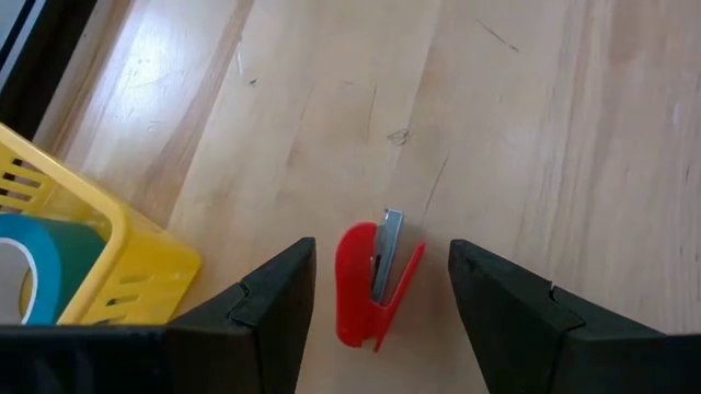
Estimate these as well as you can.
1. camera distance: point (57, 67) less than point (282, 368)?
No.
2. Point (451, 182) is how far from the camera?
13.8 cm.
3. Depth difference? point (314, 47) vs. point (542, 114).
2.6 cm.
